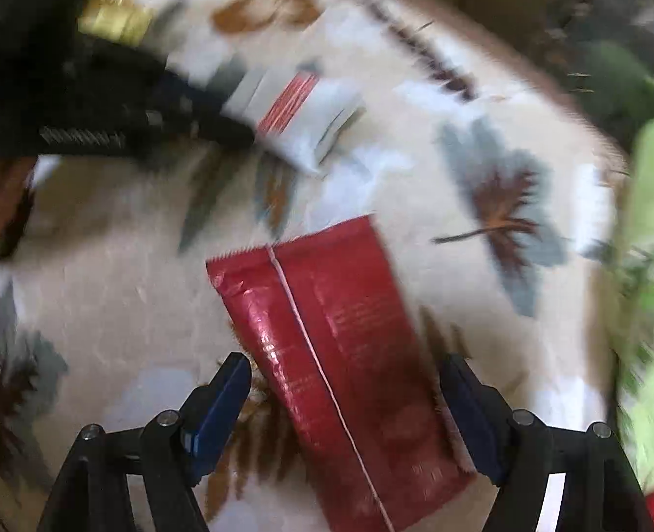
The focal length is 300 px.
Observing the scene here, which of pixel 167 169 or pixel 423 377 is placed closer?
pixel 423 377

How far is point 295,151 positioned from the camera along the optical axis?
16.0 centimetres

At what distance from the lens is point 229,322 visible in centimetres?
13.7

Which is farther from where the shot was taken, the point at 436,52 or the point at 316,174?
the point at 436,52

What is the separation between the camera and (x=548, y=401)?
0.14 meters

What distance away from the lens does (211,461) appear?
70 millimetres

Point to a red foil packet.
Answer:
(329, 337)

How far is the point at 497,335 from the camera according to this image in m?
0.16

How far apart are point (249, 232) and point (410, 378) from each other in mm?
106

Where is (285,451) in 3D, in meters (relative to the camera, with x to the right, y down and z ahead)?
(-0.021, 0.088, 0.124)

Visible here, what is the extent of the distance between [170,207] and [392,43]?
0.815ft

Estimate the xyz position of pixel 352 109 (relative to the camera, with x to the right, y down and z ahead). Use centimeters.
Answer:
(1.5, -9.8, 17.1)

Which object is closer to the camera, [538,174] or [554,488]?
[554,488]

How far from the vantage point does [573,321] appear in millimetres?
164

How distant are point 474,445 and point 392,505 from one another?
0.07 m

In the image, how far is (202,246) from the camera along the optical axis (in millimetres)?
145

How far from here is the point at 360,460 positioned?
0.356ft

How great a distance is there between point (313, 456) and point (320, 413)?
2.0 cm
